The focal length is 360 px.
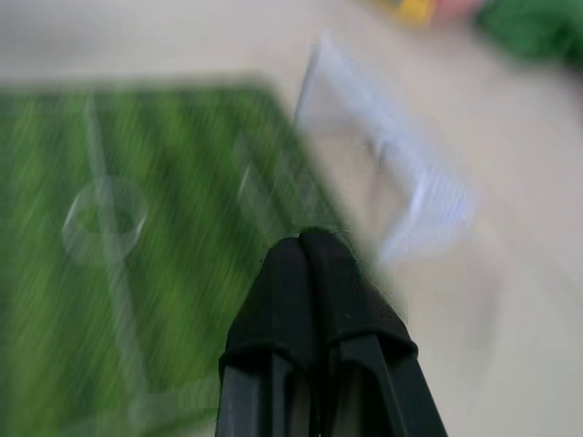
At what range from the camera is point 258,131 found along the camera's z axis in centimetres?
23.6

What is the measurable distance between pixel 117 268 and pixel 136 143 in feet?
0.279

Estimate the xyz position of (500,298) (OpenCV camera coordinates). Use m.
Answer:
(0.119, 0.045, 0.198)

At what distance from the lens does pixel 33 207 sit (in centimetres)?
17.1

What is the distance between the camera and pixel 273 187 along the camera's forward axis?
0.692 feet

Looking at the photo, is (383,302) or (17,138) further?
(17,138)

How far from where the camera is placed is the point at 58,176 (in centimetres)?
18.6

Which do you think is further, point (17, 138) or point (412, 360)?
point (17, 138)

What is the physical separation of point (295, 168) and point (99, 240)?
4.54 inches

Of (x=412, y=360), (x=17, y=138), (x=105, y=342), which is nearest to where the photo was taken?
(x=412, y=360)

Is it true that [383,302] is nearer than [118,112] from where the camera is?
Yes

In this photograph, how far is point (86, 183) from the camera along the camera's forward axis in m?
0.187

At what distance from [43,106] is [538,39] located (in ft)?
1.566

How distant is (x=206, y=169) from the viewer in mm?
211

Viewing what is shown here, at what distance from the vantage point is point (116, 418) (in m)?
0.132

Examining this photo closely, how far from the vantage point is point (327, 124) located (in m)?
0.256

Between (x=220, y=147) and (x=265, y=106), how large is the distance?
0.052 metres

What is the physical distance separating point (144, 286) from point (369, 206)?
0.438ft

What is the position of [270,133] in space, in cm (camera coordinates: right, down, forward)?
(-1.1, -5.6, 23.7)

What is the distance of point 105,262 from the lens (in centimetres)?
16.2

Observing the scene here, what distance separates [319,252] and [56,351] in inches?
4.85

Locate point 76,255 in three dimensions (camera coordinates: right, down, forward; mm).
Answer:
(-96, 17, 162)

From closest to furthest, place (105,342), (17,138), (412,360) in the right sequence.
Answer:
(412,360)
(105,342)
(17,138)
